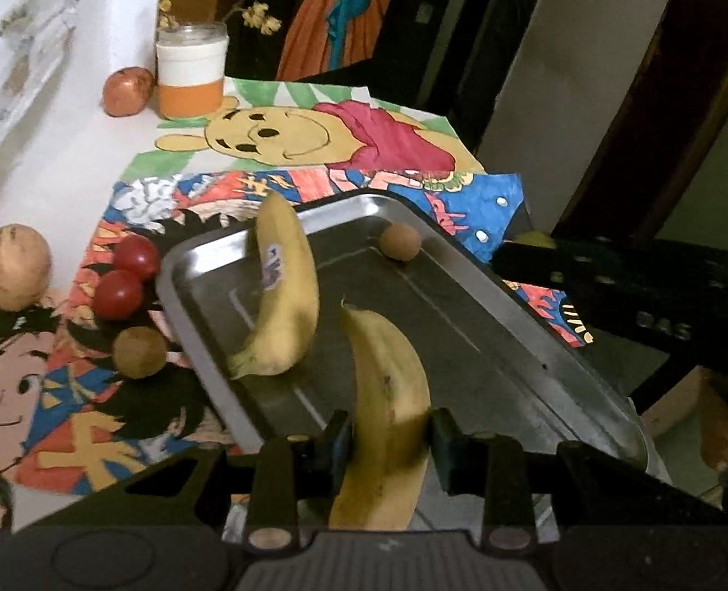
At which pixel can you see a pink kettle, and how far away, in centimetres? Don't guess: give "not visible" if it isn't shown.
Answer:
not visible
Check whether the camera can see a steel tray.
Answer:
Yes
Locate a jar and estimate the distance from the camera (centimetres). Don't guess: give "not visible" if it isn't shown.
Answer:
<190, 70>, 36.8 centimetres
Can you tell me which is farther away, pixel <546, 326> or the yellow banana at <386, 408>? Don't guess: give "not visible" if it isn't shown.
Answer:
Pixel <546, 326>
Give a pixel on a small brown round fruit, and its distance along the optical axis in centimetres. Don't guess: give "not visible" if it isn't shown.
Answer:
<399, 241>, 28.4 centimetres
